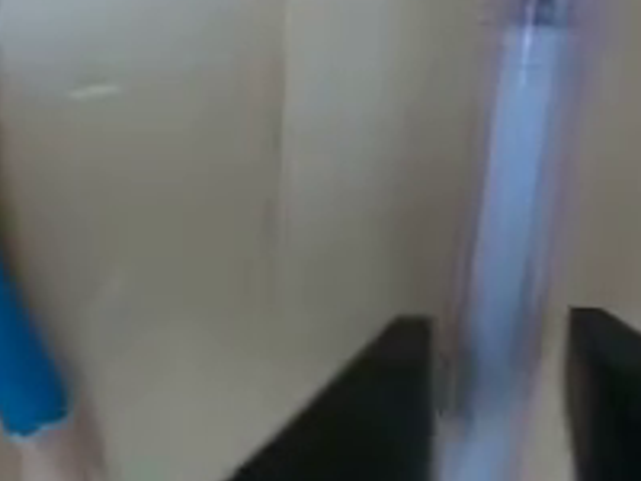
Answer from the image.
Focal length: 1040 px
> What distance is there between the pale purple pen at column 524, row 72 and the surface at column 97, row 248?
Close to 47 mm.
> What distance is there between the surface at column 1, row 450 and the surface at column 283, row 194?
Close to 42 mm.
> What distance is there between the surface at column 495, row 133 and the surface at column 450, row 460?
Close to 37 mm.
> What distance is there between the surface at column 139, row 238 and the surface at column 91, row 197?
Close to 6 mm.
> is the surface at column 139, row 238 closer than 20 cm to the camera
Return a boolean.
true
